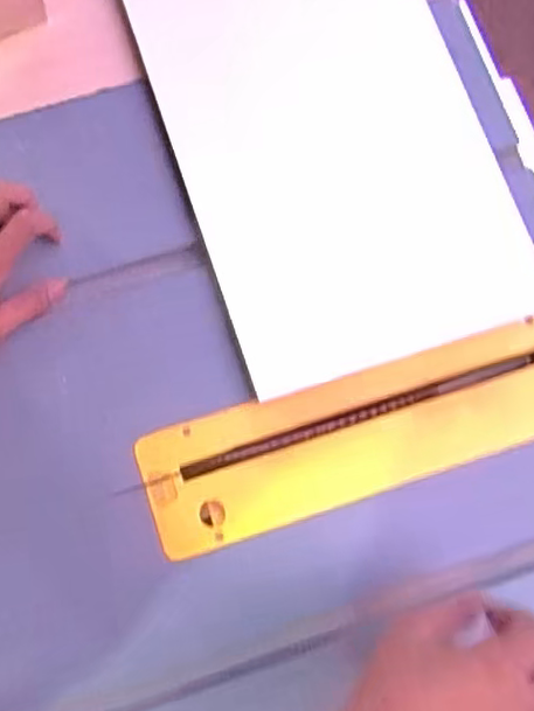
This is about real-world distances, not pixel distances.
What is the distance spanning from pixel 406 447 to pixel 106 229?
297mm

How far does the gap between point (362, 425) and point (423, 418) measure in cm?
4.9

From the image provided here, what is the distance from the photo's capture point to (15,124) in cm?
56.8

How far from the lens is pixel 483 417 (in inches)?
23.69

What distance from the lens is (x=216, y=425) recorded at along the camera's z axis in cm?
56.5

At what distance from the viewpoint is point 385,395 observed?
1.892ft

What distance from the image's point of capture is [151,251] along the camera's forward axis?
22.78 inches

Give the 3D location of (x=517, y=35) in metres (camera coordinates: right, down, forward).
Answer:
(0.576, -0.754, 1.674)

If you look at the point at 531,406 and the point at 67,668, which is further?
the point at 531,406

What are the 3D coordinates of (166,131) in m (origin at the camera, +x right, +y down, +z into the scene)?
(-0.087, -0.193, 0.584)

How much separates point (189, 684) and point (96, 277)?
31.4cm

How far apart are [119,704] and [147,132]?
449mm

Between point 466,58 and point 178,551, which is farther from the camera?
point 466,58

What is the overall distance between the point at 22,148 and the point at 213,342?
0.232 m

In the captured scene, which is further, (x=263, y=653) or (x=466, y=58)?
(x=466, y=58)

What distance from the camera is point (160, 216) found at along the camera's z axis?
1.930ft

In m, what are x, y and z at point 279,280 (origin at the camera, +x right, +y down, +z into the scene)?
(0.008, -0.063, 0.582)

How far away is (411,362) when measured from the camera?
1.903ft

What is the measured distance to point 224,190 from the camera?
22.89 inches

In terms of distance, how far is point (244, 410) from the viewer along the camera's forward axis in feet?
1.857

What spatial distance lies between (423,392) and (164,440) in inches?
8.11
